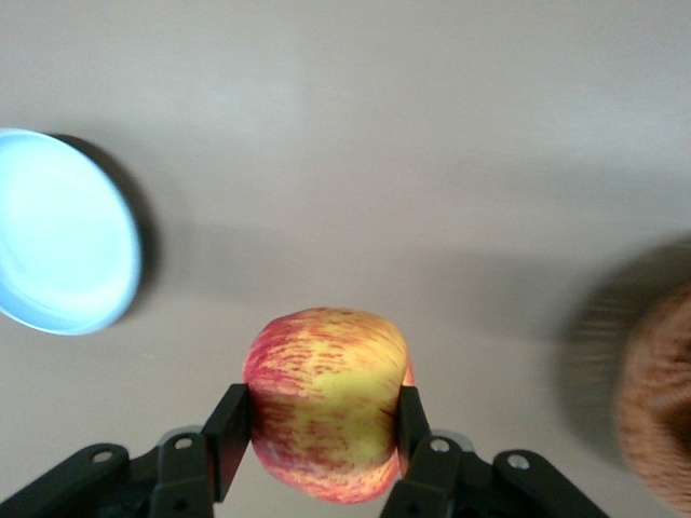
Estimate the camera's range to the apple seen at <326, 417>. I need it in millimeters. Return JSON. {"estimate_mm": 131}
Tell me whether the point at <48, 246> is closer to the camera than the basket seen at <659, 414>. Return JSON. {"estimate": false}
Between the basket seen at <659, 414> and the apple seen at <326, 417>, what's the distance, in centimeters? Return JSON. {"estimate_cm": 35.6}
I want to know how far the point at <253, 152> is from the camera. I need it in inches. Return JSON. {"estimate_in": 14.4}
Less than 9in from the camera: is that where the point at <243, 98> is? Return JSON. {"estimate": false}
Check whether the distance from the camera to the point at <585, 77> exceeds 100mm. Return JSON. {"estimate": true}
